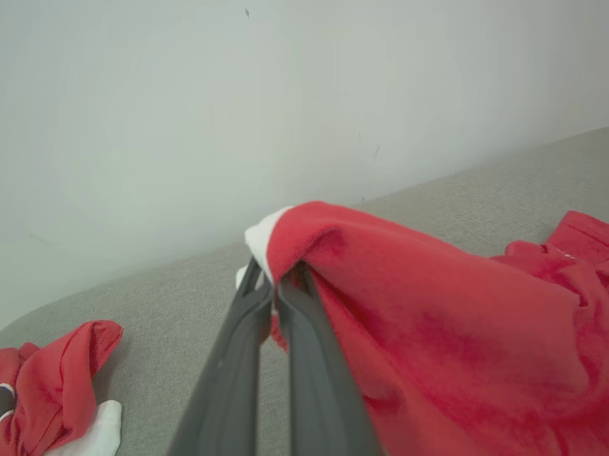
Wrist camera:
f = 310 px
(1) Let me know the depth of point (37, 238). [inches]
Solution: 16.2 inches
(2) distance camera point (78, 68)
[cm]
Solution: 33.4 centimetres
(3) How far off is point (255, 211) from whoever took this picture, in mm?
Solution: 513 millimetres
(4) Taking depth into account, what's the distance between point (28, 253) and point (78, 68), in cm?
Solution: 28.3 centimetres
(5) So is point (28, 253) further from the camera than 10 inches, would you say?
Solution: yes
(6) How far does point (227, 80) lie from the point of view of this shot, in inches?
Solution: 15.8 inches
